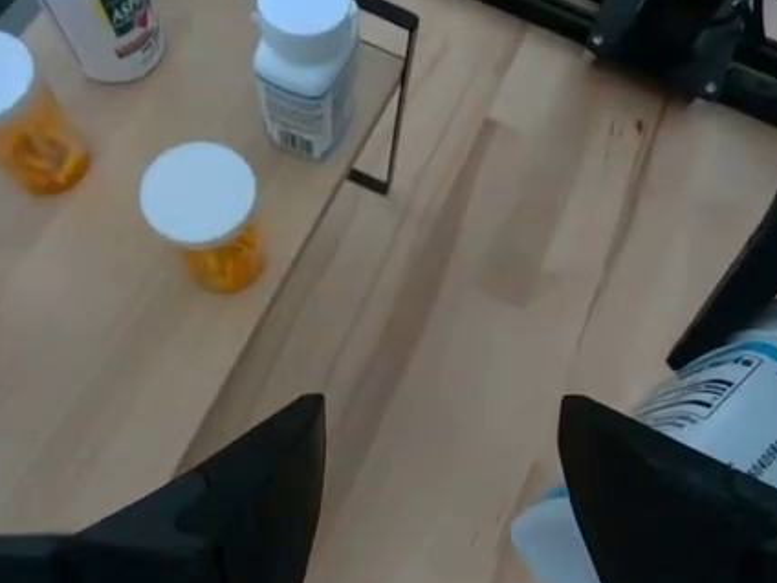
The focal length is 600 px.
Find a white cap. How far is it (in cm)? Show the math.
Location: (200, 180)
Edges: (140, 196), (253, 196)
Apparent size = 253 - 140 = 113 px
Real size ≈ 4.4 cm
Distance = focal length · real size / apparent size = 600 · 4.4 / 113 = 23.4 cm
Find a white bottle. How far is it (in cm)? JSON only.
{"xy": [306, 52], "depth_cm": 24.9}
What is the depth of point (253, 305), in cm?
29.0
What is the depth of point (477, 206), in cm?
48.5
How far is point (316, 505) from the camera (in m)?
0.099
